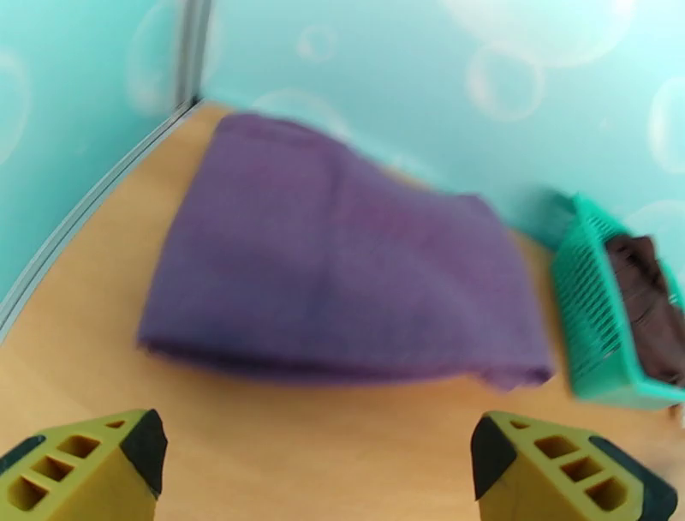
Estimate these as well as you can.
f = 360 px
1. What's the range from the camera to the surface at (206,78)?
435 millimeters
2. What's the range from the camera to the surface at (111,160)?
362 millimeters
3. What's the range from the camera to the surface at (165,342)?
210 millimeters
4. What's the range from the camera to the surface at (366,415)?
241 millimeters
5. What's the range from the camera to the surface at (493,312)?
272 millimeters
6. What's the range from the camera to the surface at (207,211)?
269 millimeters
